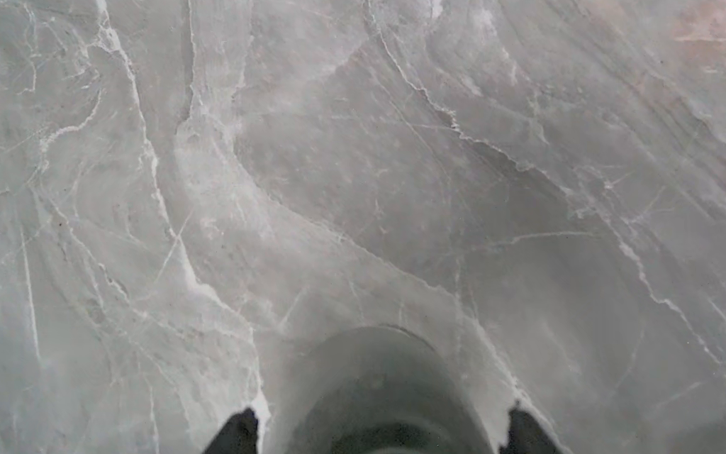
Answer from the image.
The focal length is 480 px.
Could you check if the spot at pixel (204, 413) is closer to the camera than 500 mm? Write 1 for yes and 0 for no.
1

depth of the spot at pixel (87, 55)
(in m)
0.268 m

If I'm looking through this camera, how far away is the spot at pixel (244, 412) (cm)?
22.5 cm

